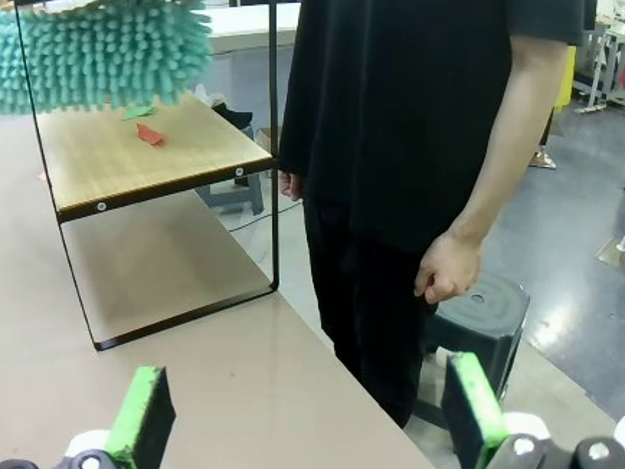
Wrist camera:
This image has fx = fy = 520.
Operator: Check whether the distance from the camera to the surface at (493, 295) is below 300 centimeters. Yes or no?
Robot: Yes.
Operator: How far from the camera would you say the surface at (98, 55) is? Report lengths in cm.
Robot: 40.4 centimeters.
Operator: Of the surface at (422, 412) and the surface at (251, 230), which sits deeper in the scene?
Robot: The surface at (251, 230).
